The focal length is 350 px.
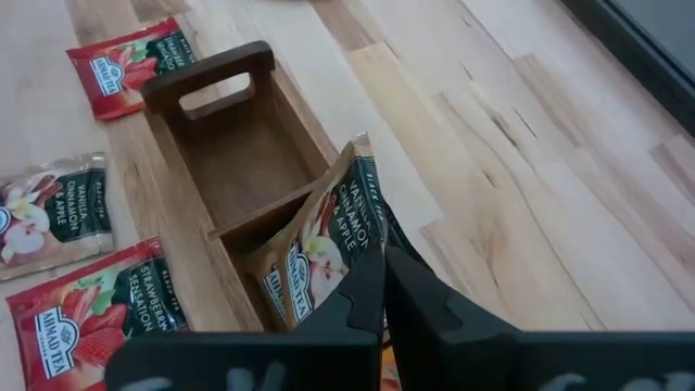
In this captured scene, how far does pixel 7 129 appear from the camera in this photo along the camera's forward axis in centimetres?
22.0

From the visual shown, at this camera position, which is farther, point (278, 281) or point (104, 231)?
point (104, 231)

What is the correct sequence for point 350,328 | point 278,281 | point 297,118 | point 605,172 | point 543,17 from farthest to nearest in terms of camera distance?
point 543,17
point 605,172
point 297,118
point 278,281
point 350,328

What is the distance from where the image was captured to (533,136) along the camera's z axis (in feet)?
0.869

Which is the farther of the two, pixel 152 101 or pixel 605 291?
pixel 605 291

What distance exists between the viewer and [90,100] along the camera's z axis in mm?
231

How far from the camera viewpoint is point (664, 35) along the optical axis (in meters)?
0.301

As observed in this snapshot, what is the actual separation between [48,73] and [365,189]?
254 millimetres

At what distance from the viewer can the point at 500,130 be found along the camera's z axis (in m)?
0.263

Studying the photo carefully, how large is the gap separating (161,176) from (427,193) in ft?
0.561

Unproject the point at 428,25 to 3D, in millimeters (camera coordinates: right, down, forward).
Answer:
(68, -147, 298)

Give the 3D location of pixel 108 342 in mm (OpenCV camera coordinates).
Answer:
(-122, 73, 176)

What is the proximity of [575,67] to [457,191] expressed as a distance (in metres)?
0.171

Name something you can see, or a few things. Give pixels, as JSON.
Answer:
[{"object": "vanilla-cinnamon sachet", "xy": [320, 241]}]

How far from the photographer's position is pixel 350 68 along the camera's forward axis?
10.64 inches

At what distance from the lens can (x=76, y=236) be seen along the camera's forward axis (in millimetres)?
197

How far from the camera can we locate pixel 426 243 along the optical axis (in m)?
0.222

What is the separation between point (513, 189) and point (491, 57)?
0.121 metres
